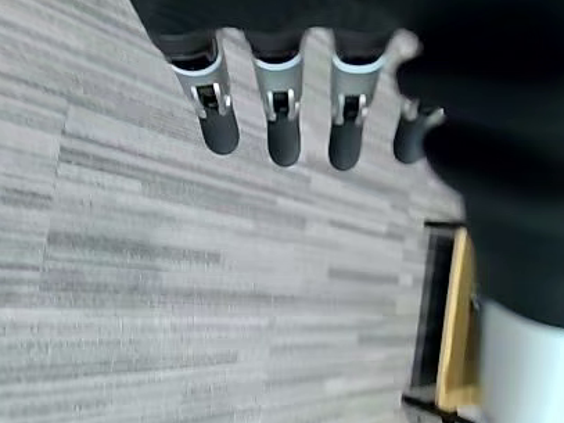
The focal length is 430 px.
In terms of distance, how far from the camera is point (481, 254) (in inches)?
2.65

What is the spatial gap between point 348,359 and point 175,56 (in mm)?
1023

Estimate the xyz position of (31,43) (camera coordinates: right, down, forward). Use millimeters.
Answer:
(-311, -210, 610)

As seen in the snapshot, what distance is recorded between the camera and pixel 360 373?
3.521 ft

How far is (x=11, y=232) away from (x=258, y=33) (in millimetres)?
613

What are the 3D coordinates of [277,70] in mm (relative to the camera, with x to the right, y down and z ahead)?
(-1, -44, 138)

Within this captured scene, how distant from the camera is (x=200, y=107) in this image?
6.09 inches

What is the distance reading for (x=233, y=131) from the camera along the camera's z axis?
0.562 feet

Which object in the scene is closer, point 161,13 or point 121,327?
point 161,13

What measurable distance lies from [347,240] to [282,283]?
21.0cm

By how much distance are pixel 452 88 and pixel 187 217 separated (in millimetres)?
724

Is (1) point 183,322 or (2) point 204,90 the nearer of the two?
(2) point 204,90

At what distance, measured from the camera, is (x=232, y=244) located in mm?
817

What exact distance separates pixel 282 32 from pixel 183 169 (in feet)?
2.218

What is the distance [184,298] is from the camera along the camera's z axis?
2.505ft

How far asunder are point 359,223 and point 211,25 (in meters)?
0.972

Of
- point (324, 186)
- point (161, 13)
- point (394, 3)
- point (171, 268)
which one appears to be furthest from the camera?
point (324, 186)

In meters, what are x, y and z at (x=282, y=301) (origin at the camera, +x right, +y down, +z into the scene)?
(0.002, 0.188, 0.897)

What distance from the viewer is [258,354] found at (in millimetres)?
864

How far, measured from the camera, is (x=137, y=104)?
2.286 ft

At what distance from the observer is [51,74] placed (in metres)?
0.625

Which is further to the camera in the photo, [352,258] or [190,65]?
[352,258]

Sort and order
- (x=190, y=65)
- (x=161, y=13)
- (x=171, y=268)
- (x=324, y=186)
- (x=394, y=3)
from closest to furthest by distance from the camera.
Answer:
(x=394, y=3), (x=161, y=13), (x=190, y=65), (x=171, y=268), (x=324, y=186)
